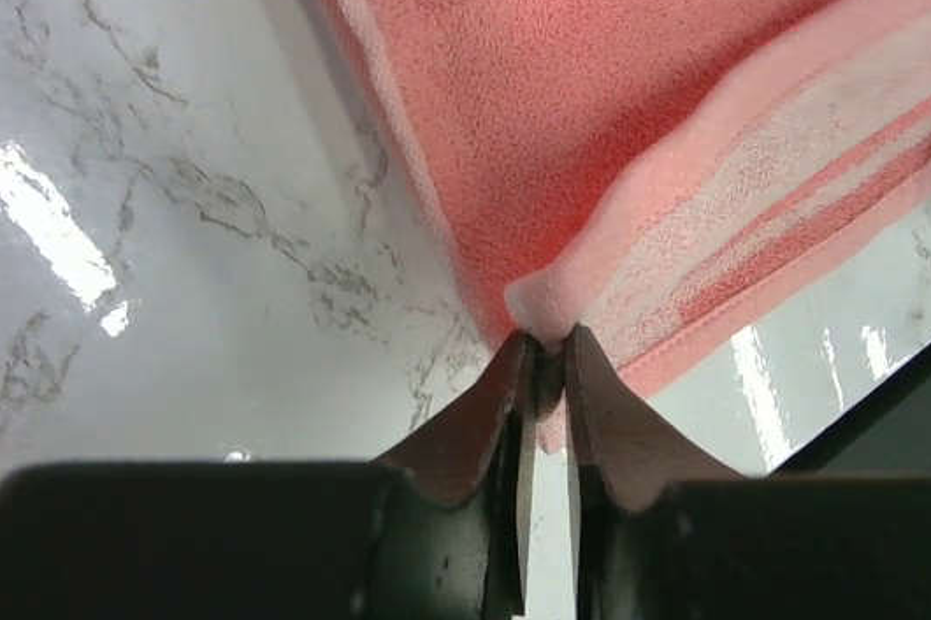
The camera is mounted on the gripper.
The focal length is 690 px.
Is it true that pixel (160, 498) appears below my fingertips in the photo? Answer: yes
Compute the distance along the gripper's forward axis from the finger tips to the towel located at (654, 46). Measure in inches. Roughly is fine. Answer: 3
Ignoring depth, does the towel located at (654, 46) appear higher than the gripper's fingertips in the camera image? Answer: yes
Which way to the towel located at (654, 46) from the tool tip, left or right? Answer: right
